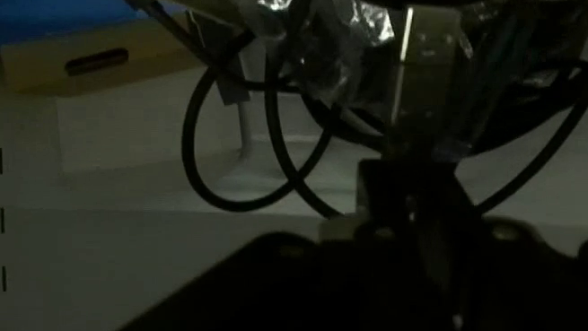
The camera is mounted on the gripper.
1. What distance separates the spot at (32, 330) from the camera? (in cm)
43.0
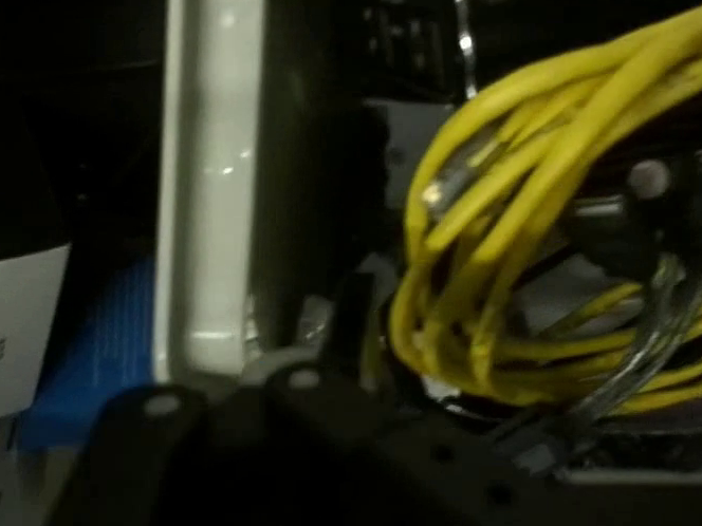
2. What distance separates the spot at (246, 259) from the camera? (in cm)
17.0
